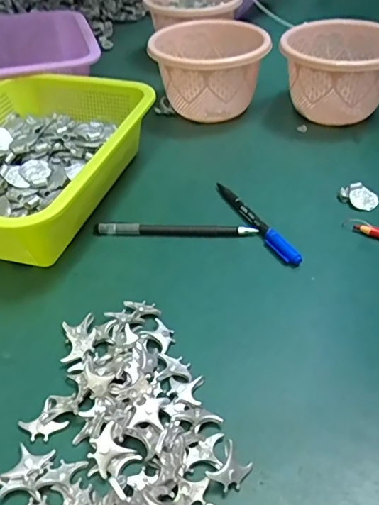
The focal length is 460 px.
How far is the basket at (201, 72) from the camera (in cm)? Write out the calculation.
Edge pixels: (146, 48), (271, 47)
Physical size ~ 16.0 cm
Size in the image = sqrt((271 - 146)**2 + (48 - 47)**2) = 125 px
Distance = focal length * physical size / size in the image = 460 * 16.0 / 125 = 58.9 cm
